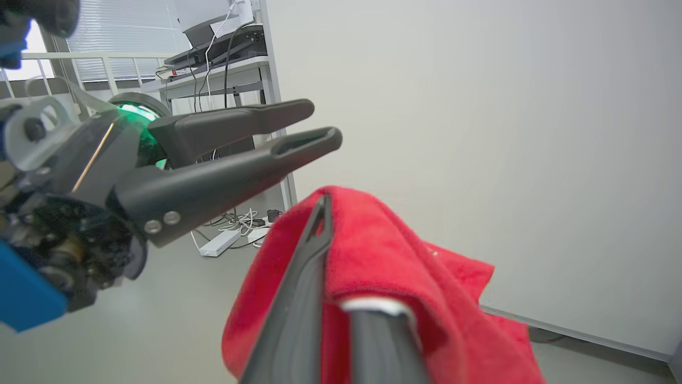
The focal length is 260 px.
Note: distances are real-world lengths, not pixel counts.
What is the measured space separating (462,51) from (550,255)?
1.533 ft

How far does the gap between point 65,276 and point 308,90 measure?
735 mm

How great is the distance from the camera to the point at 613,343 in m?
0.528

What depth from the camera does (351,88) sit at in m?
0.666

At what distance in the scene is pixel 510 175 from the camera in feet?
1.762

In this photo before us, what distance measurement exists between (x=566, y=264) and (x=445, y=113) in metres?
0.411

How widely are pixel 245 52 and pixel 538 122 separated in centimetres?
101.7

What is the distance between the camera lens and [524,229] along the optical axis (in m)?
0.557

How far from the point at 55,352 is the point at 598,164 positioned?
59.58 inches

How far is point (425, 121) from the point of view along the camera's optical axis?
59.5 centimetres

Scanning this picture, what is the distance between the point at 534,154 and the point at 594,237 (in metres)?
0.203

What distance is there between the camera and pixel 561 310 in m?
0.567

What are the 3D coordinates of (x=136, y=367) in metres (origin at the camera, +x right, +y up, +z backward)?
(-0.557, -0.488, -0.694)

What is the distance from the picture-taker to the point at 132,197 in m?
0.084

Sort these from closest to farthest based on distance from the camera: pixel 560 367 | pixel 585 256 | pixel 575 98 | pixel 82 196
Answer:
pixel 82 196, pixel 575 98, pixel 585 256, pixel 560 367

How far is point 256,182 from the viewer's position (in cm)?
10.5

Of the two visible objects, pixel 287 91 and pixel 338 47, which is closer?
pixel 338 47

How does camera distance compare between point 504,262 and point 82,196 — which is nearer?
point 82,196

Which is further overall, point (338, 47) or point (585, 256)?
point (338, 47)

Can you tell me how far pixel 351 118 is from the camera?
697mm

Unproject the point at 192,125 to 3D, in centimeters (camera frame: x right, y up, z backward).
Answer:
(-6.9, 3.2, -12.4)

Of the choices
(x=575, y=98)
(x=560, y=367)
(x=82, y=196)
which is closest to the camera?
(x=82, y=196)

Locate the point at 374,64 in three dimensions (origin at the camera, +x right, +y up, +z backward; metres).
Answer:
(0.087, 0.300, -0.614)
